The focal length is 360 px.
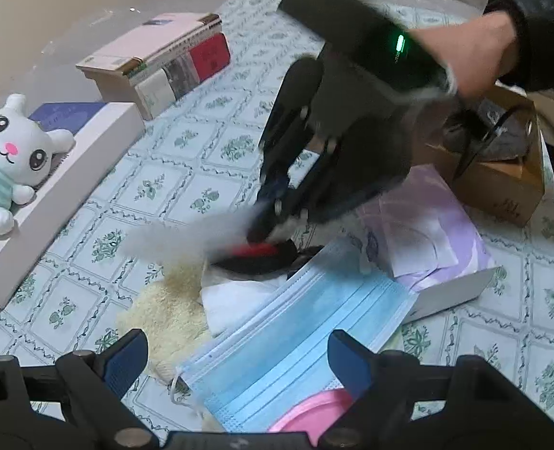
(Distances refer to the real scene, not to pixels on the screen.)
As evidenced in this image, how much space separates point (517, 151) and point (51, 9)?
1.508m

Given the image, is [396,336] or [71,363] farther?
[396,336]

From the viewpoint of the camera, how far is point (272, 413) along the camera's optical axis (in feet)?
0.724

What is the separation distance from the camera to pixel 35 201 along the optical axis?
0.373m

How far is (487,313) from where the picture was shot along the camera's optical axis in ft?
0.945

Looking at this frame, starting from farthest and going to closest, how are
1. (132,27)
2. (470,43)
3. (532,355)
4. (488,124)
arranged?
1. (132,27)
2. (488,124)
3. (532,355)
4. (470,43)

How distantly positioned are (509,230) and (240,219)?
0.304m

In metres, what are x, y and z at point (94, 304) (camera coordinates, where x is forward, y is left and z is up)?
(0.338, 0.192, -0.083)

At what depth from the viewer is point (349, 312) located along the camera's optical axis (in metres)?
0.264

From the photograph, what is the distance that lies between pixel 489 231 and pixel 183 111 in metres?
0.473

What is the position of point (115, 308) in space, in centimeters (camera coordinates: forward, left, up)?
(33.2, 16.4, -8.5)

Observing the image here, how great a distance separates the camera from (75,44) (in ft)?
3.201

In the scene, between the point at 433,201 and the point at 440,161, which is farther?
the point at 440,161

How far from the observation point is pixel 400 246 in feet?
0.888

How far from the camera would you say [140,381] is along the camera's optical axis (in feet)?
0.924

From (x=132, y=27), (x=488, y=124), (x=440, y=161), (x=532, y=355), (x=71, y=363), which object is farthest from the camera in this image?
(x=132, y=27)

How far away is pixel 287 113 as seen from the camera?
0.256m

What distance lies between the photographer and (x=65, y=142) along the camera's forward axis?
421 mm

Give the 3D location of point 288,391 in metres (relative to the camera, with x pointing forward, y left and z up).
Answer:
(0.231, -0.010, -0.115)

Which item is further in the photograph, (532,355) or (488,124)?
(488,124)

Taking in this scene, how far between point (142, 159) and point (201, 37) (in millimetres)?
266

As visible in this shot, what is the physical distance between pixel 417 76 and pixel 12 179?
43.2cm

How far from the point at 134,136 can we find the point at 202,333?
0.355 meters
